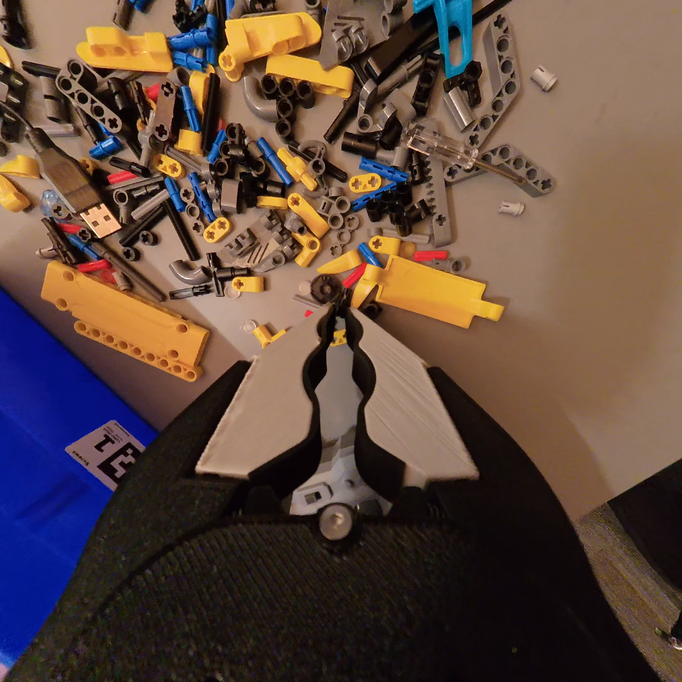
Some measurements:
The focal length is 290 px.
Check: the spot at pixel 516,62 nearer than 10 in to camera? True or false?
true
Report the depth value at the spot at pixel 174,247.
6.0 in
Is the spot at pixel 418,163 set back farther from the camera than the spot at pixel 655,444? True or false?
false
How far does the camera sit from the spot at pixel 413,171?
5.3 in
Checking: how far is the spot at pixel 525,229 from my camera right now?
5.6 in
